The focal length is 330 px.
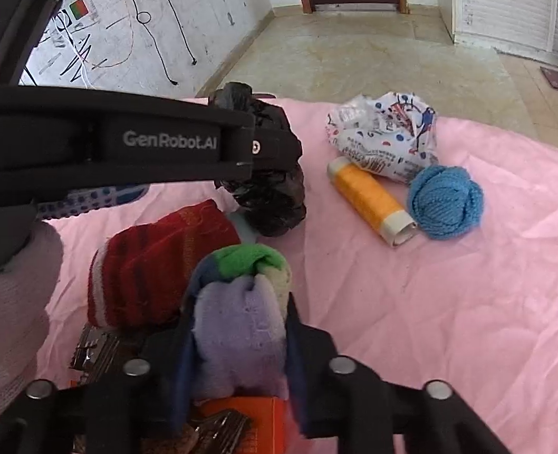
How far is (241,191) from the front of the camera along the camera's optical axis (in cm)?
14.5

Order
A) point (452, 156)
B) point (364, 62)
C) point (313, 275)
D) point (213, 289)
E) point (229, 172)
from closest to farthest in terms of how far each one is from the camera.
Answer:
point (229, 172) < point (213, 289) < point (313, 275) < point (452, 156) < point (364, 62)

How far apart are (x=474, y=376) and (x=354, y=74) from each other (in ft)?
5.830

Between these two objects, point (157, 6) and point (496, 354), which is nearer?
point (496, 354)

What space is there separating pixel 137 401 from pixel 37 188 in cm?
5.4

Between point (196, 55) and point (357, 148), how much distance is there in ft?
5.703

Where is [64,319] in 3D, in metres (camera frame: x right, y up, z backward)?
(-0.122, -0.054, -0.152)

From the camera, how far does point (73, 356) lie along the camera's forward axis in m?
0.136

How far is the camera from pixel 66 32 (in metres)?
0.809

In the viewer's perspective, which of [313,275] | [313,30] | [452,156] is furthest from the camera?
[313,30]

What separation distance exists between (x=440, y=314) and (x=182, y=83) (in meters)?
1.666

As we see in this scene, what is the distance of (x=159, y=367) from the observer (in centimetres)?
7.7

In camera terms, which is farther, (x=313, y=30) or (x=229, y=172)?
(x=313, y=30)

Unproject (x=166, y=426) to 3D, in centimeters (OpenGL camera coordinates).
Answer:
(-2.5, -4.7, -6.2)

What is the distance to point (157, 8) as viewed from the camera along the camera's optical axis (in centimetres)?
120.1

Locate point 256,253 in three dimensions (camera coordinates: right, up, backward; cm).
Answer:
(-0.7, -0.9, -10.6)

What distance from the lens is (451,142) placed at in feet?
0.572

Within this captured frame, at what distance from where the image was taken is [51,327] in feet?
0.491

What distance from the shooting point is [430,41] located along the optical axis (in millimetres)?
1715

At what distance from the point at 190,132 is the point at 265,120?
87 millimetres

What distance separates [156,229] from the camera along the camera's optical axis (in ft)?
0.481

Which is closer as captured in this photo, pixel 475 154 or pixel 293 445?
pixel 293 445

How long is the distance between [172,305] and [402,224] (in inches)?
4.02
